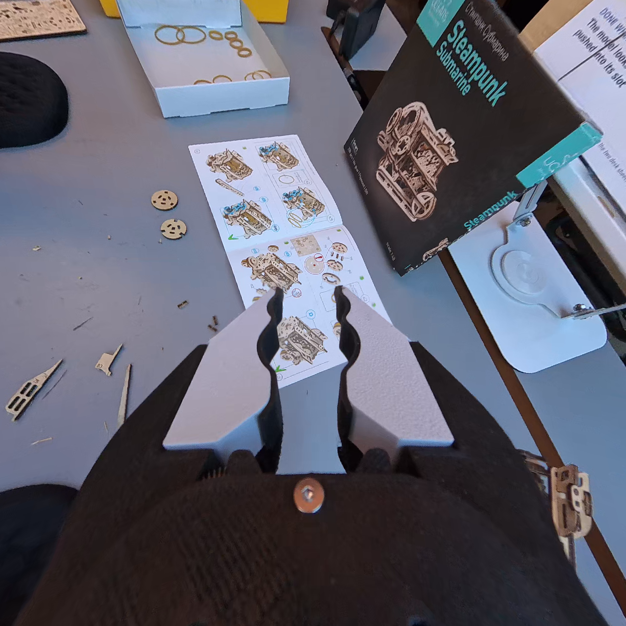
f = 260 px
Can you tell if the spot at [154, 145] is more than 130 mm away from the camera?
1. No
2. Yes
2
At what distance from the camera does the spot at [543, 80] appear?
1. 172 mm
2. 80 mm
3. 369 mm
1
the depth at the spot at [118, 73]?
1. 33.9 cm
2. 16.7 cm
1
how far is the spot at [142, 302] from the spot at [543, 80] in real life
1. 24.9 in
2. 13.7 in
2
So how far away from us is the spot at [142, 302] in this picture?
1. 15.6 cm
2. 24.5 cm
2
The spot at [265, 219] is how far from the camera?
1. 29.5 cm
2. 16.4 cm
1
